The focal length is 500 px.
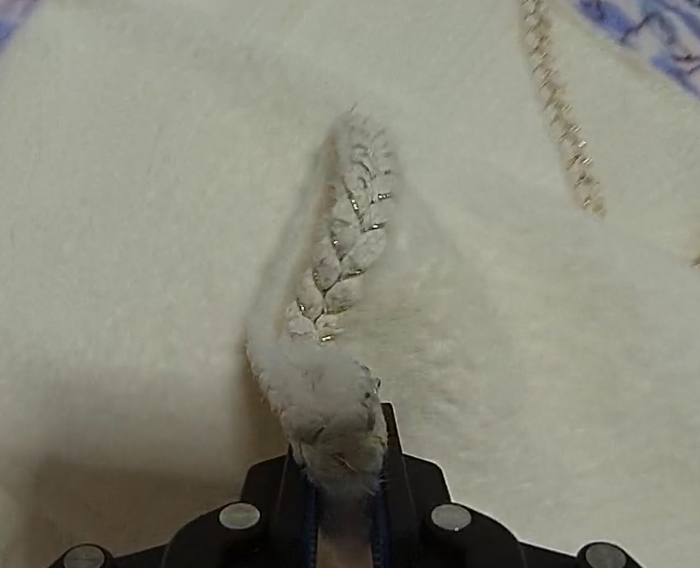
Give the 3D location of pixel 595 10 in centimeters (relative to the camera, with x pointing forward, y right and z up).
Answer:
(22.5, 13.8, 15.2)

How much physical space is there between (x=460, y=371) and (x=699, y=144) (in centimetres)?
18.4

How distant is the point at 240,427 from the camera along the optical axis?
0.13m

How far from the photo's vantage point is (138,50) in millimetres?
165

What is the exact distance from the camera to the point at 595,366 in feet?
0.51

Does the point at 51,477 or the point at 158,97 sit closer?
the point at 51,477

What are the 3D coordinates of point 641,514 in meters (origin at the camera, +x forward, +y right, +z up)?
(0.141, 0.103, -0.080)

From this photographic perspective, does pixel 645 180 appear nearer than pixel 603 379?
No

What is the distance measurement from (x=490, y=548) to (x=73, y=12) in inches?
9.11

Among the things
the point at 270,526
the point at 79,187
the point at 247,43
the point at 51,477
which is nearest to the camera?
the point at 270,526

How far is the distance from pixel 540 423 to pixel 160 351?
0.12 meters

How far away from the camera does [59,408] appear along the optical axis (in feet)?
0.41

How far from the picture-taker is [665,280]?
0.571 ft

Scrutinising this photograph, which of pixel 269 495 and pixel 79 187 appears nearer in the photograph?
pixel 269 495

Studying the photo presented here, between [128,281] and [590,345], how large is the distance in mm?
150

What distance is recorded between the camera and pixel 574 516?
13.6 centimetres

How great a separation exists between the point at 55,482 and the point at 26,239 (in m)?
0.08

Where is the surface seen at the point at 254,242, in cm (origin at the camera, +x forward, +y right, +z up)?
(15.0, -2.9, 1.3)

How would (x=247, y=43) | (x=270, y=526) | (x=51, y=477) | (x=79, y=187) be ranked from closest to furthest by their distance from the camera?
1. (x=270, y=526)
2. (x=51, y=477)
3. (x=79, y=187)
4. (x=247, y=43)

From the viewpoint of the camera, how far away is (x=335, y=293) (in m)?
0.14

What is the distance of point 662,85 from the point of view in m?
0.21

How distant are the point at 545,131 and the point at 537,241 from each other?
2.00 inches

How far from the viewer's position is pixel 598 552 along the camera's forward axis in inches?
2.59
